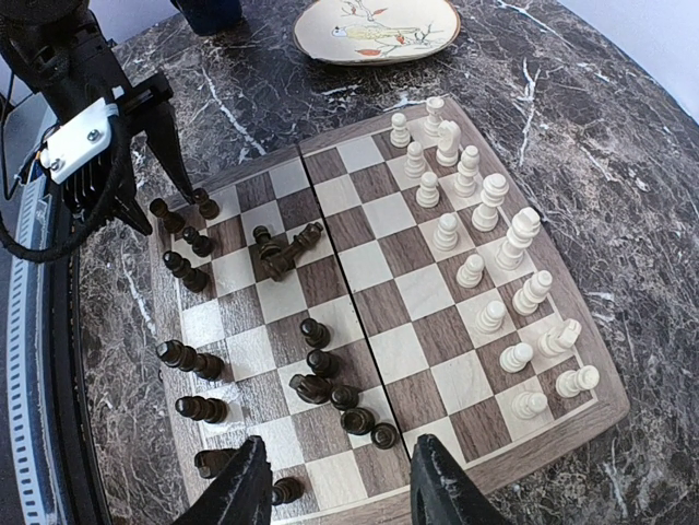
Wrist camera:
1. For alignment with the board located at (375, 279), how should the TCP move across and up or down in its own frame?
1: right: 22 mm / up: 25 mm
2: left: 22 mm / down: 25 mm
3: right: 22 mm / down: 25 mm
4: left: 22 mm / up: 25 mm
3
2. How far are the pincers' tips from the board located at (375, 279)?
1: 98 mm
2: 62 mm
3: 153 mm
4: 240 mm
3
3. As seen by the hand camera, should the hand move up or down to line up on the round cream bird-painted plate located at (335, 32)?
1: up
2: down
1
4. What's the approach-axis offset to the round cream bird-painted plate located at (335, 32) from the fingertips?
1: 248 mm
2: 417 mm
2
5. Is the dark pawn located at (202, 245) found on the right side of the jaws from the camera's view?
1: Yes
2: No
2
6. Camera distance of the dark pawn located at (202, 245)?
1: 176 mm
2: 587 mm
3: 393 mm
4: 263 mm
4
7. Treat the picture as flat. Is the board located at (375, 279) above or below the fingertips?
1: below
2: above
2
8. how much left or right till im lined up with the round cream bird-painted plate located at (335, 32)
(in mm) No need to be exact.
Left: 6 mm.
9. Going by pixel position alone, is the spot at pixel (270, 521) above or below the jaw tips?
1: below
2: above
1
